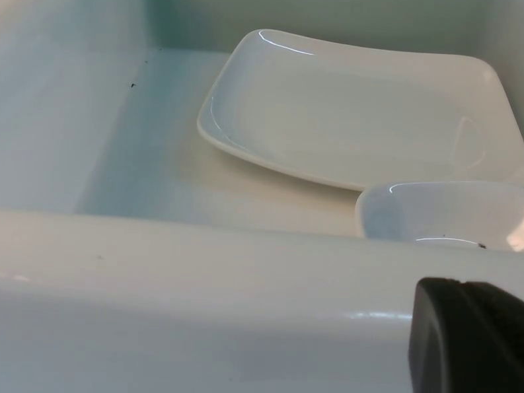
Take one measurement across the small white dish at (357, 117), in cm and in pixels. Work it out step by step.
Actual size ≈ 24.1 cm
Edge pixels: (208, 95), (521, 138)
Size in the image = √((521 - 208)² + (138 - 95)²) = 316 px
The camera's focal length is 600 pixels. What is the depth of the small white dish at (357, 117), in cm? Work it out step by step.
Depth = focal length · actual size / size in the image = 600 · 24.1 / 316 = 45.8 cm
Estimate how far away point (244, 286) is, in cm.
13.7
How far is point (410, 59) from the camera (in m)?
0.569
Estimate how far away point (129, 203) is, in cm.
37.4
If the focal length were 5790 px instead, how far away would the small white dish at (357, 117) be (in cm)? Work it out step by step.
Depth = focal length · actual size / size in the image = 5790 · 24.1 / 316 = 441.6 cm
